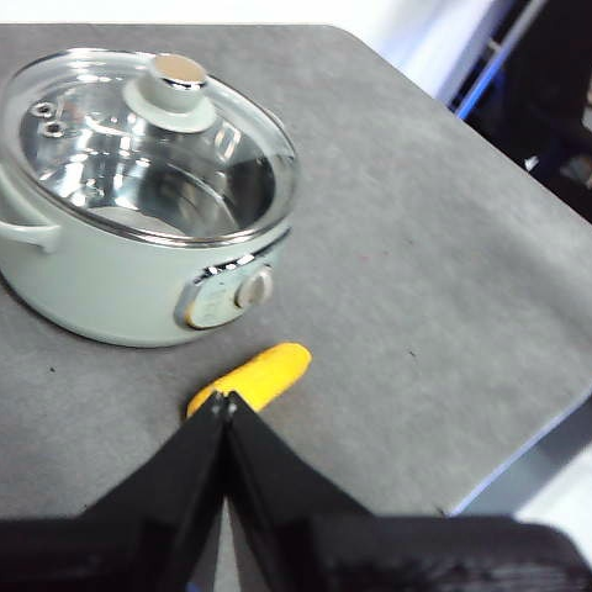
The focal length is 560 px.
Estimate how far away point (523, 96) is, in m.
1.578
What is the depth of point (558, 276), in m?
0.740
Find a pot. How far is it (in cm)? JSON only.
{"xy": [136, 190], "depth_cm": 55.6}
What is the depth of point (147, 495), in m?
0.084
